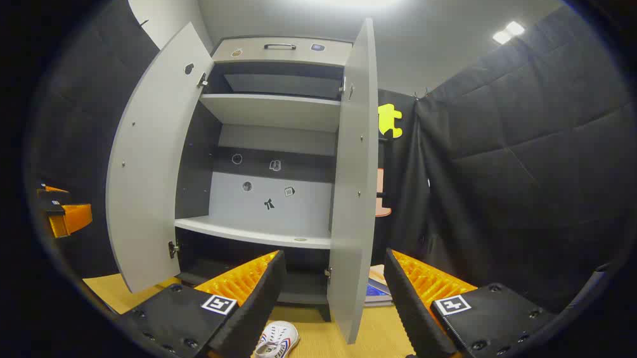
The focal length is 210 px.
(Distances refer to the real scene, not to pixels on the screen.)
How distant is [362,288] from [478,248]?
0.797 meters

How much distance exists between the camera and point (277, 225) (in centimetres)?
75.8

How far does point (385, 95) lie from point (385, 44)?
60.8cm

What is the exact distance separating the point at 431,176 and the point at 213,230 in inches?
44.76

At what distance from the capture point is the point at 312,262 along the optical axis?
28.11 inches

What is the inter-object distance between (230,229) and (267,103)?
457 mm

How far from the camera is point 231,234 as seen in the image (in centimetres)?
48.4

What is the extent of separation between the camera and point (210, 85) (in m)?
0.550

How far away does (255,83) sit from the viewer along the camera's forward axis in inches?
26.74

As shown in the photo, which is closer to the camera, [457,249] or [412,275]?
[412,275]

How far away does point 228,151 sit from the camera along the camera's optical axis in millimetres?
774

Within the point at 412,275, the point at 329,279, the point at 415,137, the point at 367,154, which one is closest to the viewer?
the point at 412,275

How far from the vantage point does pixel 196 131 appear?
56.4 cm

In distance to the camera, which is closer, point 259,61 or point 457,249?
point 259,61

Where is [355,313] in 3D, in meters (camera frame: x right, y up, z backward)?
(0.047, -0.224, -0.230)

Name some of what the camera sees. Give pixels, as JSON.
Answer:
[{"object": "white shoe", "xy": [277, 343]}]

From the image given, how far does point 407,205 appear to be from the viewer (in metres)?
1.120

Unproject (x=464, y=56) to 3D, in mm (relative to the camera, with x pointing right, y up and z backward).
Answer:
(1344, 1288, -1163)
